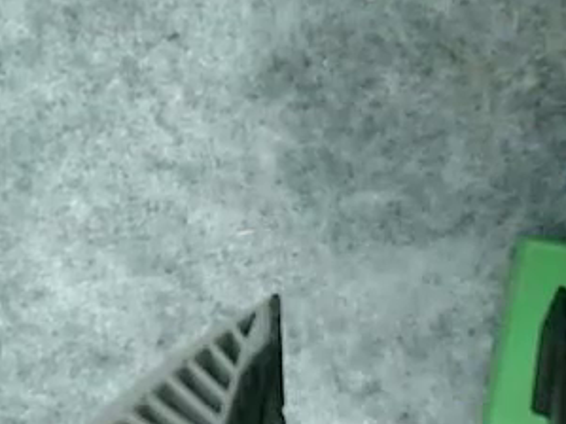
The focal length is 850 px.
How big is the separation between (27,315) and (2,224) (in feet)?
0.05

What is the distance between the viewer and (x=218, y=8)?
0.14m

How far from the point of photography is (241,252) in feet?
0.49

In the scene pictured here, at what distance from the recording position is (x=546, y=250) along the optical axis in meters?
0.13

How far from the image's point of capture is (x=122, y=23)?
145 mm

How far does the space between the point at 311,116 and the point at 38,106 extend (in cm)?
4.6

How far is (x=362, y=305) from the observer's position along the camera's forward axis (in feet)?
0.48

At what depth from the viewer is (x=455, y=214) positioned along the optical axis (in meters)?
0.14

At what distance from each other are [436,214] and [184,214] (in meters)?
0.04

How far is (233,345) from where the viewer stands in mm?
117

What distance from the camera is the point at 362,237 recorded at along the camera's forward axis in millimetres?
145

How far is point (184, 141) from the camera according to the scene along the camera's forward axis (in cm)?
14.6

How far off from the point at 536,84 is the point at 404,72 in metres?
0.02

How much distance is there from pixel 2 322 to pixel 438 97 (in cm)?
8.5

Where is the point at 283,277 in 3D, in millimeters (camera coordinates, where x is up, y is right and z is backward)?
(-11, 0, -148)

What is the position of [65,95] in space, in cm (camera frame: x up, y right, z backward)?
(1.9, -3.6, -14.8)

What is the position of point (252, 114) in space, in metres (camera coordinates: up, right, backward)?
(0.016, -0.005, -0.144)

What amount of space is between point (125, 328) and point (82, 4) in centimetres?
5.5
